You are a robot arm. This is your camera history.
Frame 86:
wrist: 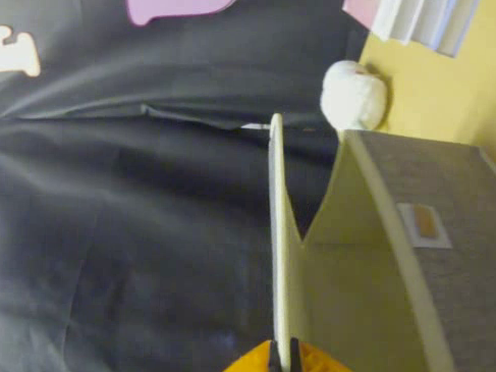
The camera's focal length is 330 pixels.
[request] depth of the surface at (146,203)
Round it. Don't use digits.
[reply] eighty-one centimetres
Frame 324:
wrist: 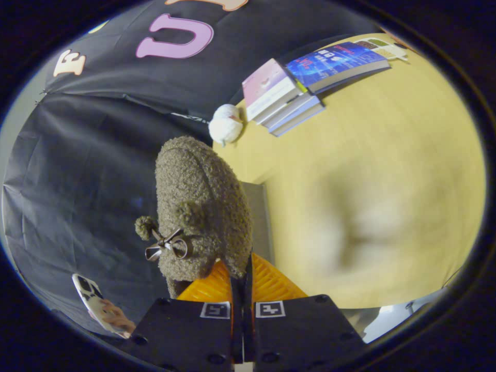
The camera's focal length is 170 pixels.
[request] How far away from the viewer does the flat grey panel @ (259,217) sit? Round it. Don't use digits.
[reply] thirty-nine centimetres
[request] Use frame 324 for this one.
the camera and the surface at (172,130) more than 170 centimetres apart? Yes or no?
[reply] no
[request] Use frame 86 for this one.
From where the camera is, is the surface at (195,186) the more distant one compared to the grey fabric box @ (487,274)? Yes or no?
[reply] yes
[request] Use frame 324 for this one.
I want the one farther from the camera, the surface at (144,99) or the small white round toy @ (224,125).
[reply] the surface at (144,99)
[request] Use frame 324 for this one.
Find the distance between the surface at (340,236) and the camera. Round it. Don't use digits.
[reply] twenty-seven centimetres
